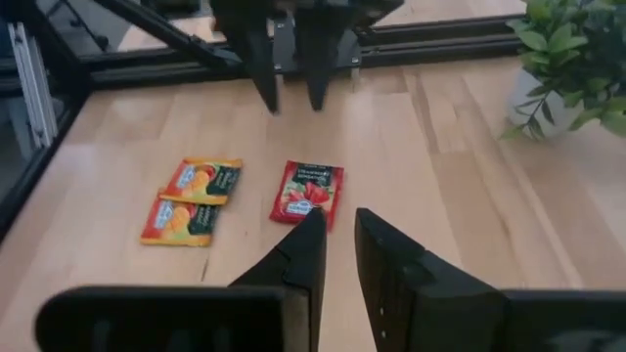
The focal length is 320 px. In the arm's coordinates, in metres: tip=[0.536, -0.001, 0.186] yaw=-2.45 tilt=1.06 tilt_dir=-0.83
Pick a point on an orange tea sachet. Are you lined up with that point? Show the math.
Orange tea sachet: at (202, 181)
Where the gripper would land if lowered vertically: (347, 347)
Offset right in the picture ≈ -0.150 m
Offset up in the picture ≈ 0.166 m
Picture right, in the arm's axes = (cos(yaw), sin(yaw)) = (cos(-2.45), sin(-2.45)) = (-0.770, -0.638)
Picture up, in the arm's axes = (-sin(yaw), cos(yaw)) = (0.638, -0.770)
Move = offset right · picture right + offset up · picture up = -0.150 · (-0.770, -0.638) + 0.166 · (0.638, -0.770) = (0.221, -0.032) m
Goal = tip + move = (0.536, -0.001) + (0.221, -0.032) = (0.757, -0.033) m
Length of the move = √(0.221² + (-0.032)²) = 0.223 m
Lined up (within 0.02 m)? 0.223 ≥ 0.02, so no
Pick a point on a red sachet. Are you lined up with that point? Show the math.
Red sachet: at (311, 182)
Where the gripper would land if lowered vertically: (347, 347)
Offset right in the picture ≈ -0.028 m
Offset up in the picture ≈ 0.159 m
Picture right, in the arm's axes = (cos(yaw), sin(yaw)) = (cos(-2.45), sin(-2.45)) = (-0.770, -0.638)
Picture up, in the arm's axes = (-sin(yaw), cos(yaw)) = (0.638, -0.770)
Move = offset right · picture right + offset up · picture up = -0.028 · (-0.770, -0.638) + 0.159 · (0.638, -0.770) = (0.123, -0.105) m
Goal = tip + move = (0.536, -0.001) + (0.123, -0.105) = (0.659, -0.106) m
Length of the move = √(0.123² + (-0.105)²) = 0.162 m
Lined up (within 0.02 m)? 0.162 ≥ 0.02, so no
